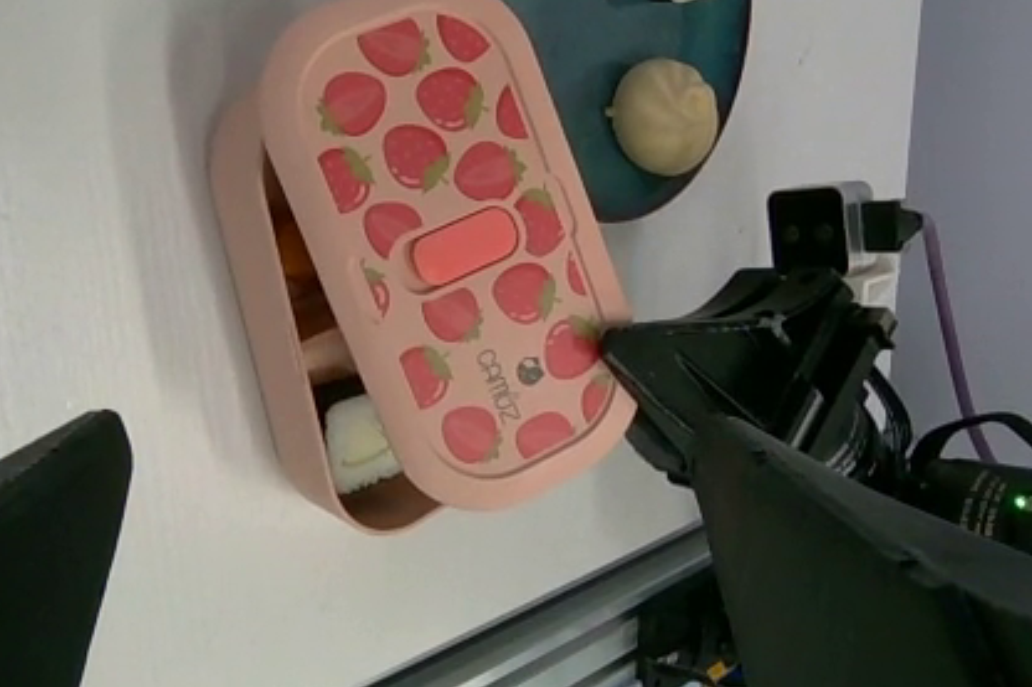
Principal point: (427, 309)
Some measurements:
**Question:** In the camera's frame, with x right, y down, z forward, what is the (x, y, z) position of the beige dumpling in cm?
**Answer:** (11.5, -10.1, 47.3)

**Question:** If the camera's axes are x right, y down, z forward, what are the coordinates of the lid relative to the camera, in cm?
**Answer:** (-0.4, -5.7, 33.4)

